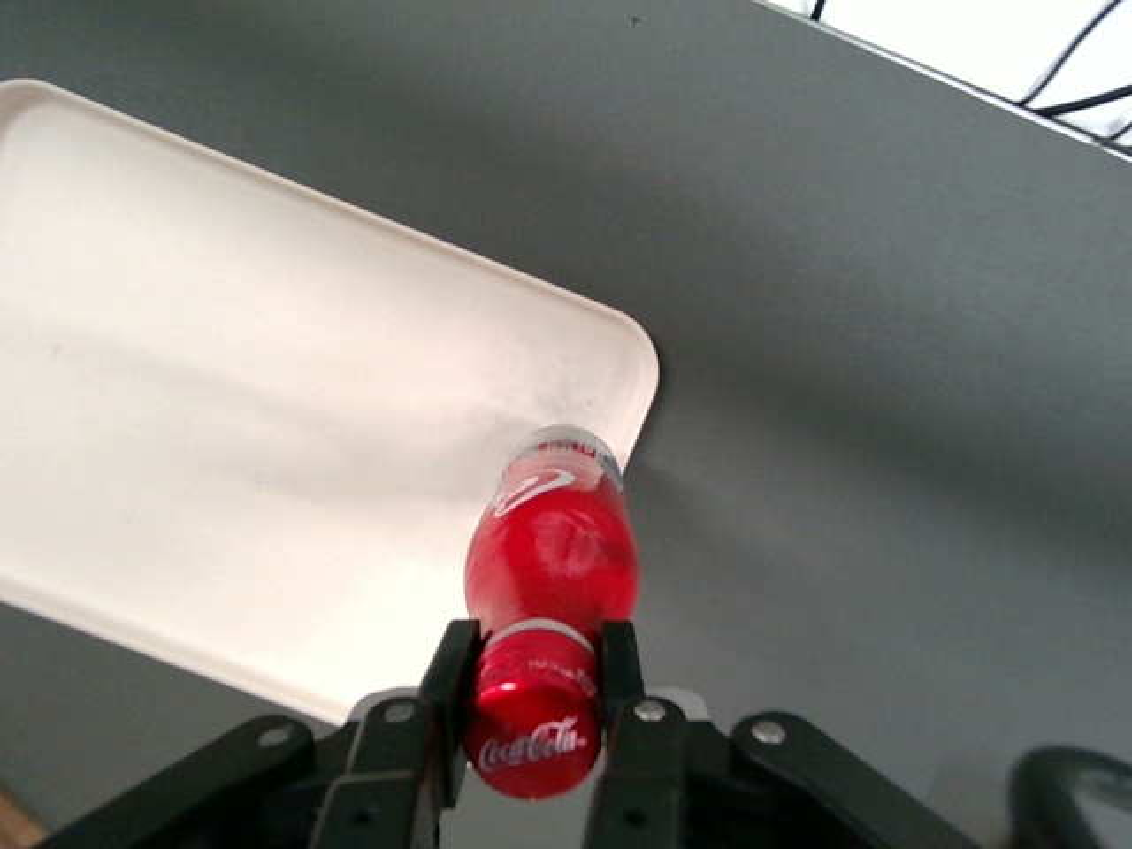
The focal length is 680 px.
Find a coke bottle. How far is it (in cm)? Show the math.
Pixel: (545, 549)
Edge pixels: (469, 614), (630, 614)
Apparent span = 630 - 469 = 161 px
Real span ≈ 3.9 cm
Depth = focal length · real span / apparent span = 680 · 3.9 / 161 = 16.5 cm
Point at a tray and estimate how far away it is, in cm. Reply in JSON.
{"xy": [266, 354], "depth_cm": 36.7}
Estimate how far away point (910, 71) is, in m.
0.36
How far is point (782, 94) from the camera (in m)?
0.36
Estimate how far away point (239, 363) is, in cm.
36.7
